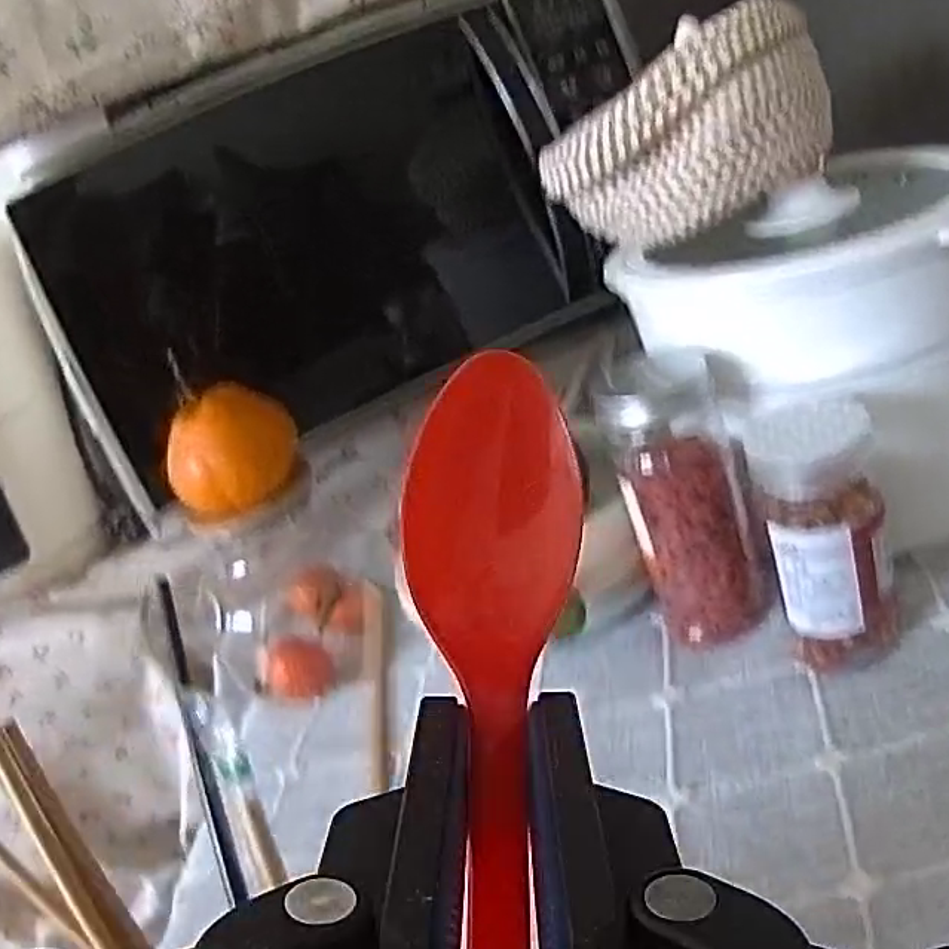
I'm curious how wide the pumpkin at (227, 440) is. 8.2cm
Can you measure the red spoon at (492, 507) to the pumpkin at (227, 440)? 39.7cm
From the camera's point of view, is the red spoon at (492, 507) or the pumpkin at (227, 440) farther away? The pumpkin
